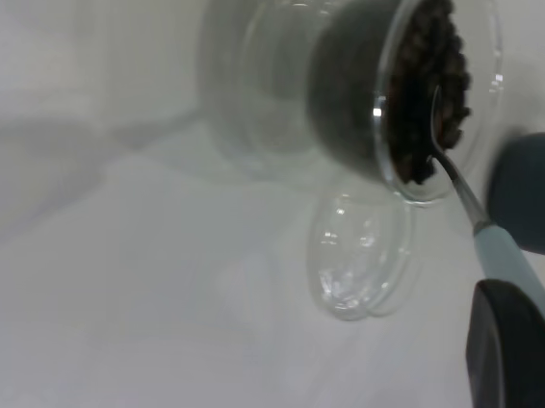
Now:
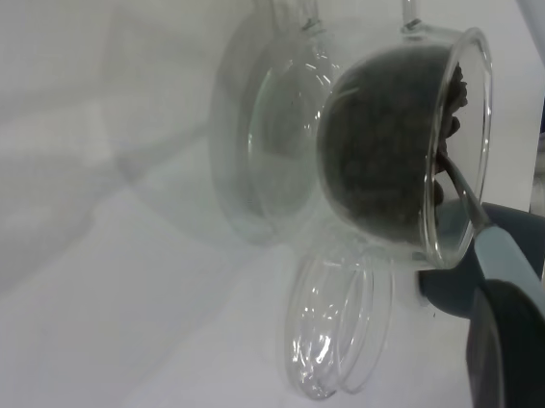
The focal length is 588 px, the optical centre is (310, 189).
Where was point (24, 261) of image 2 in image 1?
[19, 199]
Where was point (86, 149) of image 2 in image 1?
[68, 104]
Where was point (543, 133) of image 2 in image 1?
out of view
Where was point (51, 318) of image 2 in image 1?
[51, 245]
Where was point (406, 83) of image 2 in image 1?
[365, 25]
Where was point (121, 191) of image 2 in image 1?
[109, 138]
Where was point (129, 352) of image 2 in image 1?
[133, 276]
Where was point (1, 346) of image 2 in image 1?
[6, 267]
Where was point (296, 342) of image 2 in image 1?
[322, 272]
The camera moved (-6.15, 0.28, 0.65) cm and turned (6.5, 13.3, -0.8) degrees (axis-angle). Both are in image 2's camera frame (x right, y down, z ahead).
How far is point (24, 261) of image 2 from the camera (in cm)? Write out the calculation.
In image 1: (19, 199)
Lens distortion: small
With the camera's turn undone = (19, 199) rotated by (-6.5, -13.3, 0.8) degrees = (-182, 268)
Shift in x = -182 - 24 = -206 px
Pixels from centre = -182 - 310 = -492 px
Depth = (focal length * move right - pixels from centre * move ahead) / shift = (588 * (-6.15) - (-492) * 0.65) / (-206) = (-3616.2 - (-319.8)) / (-206) = -3296.4 / (-206) = 16.0 cm
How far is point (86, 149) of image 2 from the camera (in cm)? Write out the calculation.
In image 1: (68, 104)
Lens distortion: small
With the camera's turn undone = (68, 104) rotated by (-6.5, -13.3, 0.8) degrees = (-107, 160)
Shift in x = -107 - 86 = -193 px
Pixels from centre = -107 - 310 = -417 px
Depth = (focal length * move right - pixels from centre * move ahead) / shift = (588 * (-6.15) - (-417) * 0.65) / (-193) = (-3616.2 - (-271.05)) / (-193) = -3345.15 / (-193) = 17.3 cm
